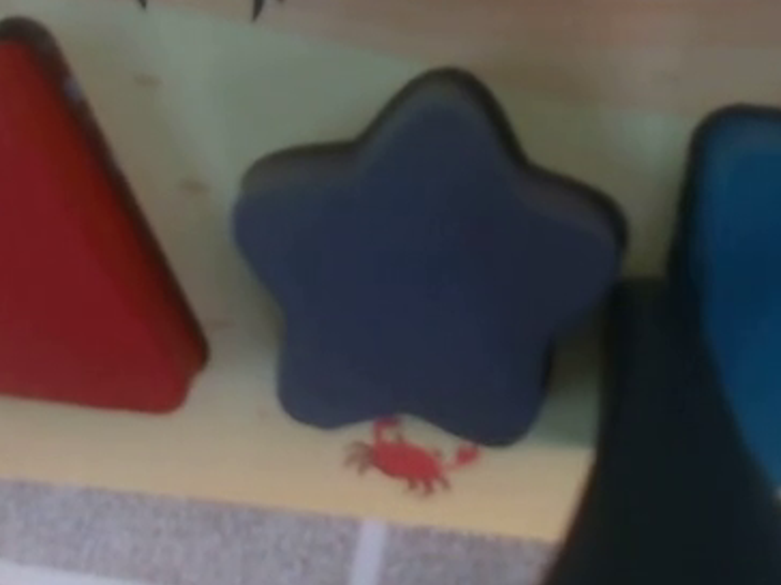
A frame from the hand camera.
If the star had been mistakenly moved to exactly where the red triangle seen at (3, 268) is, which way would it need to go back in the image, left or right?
right
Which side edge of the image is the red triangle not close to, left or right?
right
